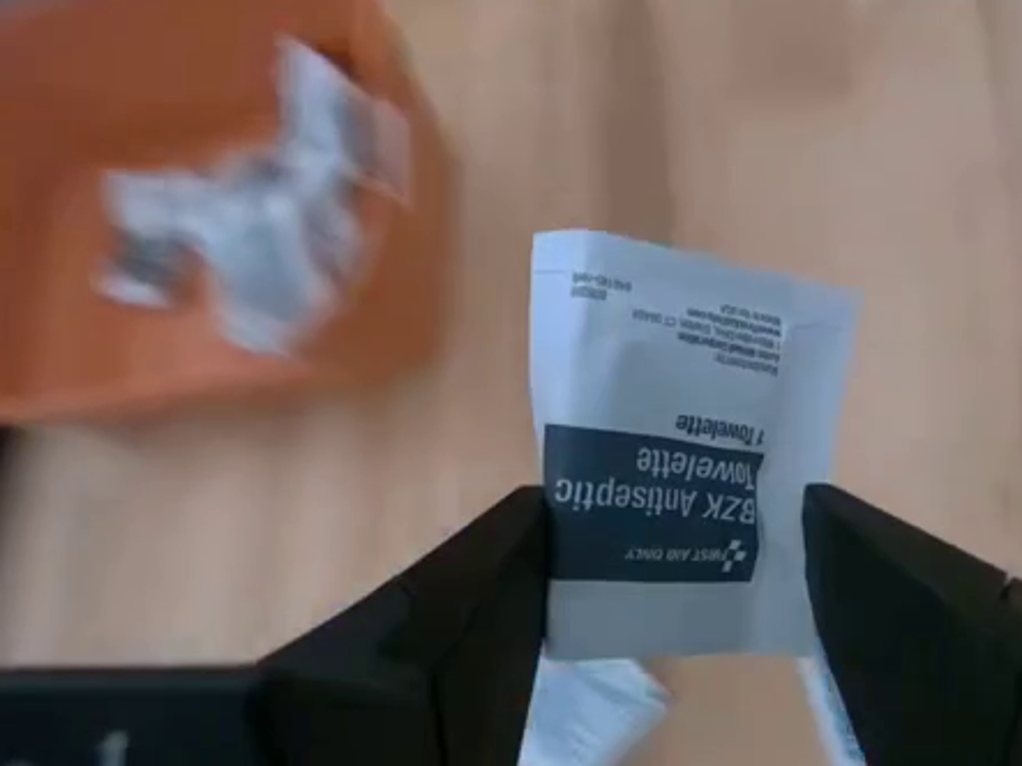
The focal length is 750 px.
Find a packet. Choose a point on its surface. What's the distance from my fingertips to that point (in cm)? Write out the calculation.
Where the fingertips would meet: at (682, 525), depth ≈ 11.0 cm
Packet: at (690, 351), depth ≈ 10.3 cm
Ahead = object depth - fingertip depth = 10.3 - 11.0 = -0.7 cm
Right of the fingertips ≈ 0.1 cm
Down from the fingertips ≈ -2.5 cm
Straight-line distance = √(ahead² + right² + down²) = √((-0.7)² + 0.1² + (-2.5)²) = 2.6 cm
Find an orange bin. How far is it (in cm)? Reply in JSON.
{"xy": [77, 84], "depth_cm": 28.4}
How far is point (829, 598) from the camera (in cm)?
9.5
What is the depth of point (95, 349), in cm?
30.1
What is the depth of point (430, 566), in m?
0.077
